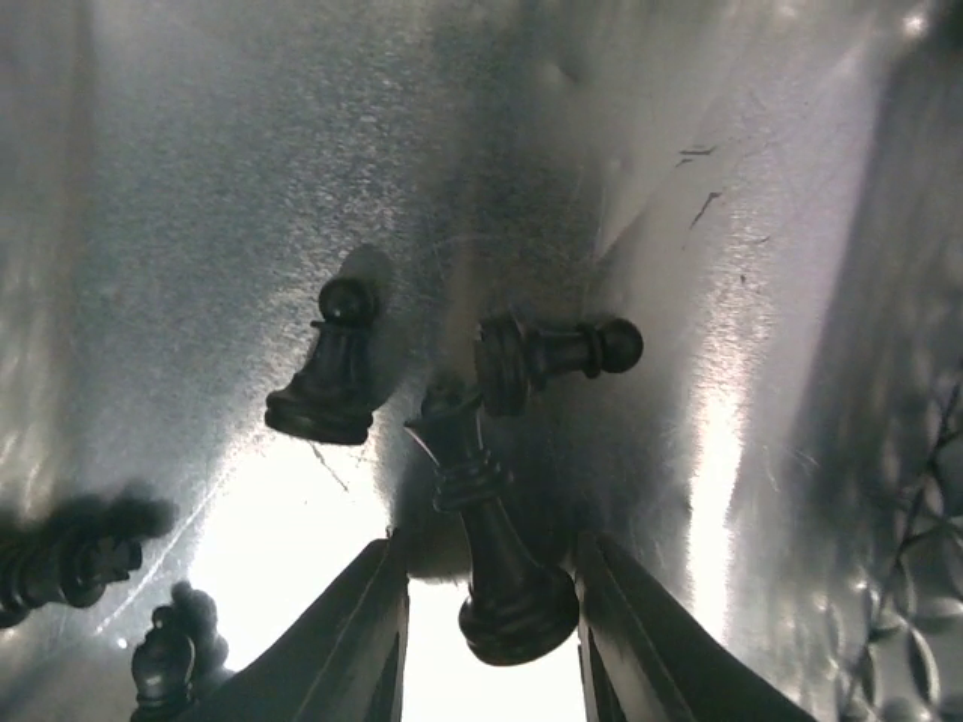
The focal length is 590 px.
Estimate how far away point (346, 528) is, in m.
0.102
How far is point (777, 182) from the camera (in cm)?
8.7
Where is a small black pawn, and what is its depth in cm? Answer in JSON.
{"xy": [519, 354], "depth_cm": 8.6}
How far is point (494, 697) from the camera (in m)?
0.108
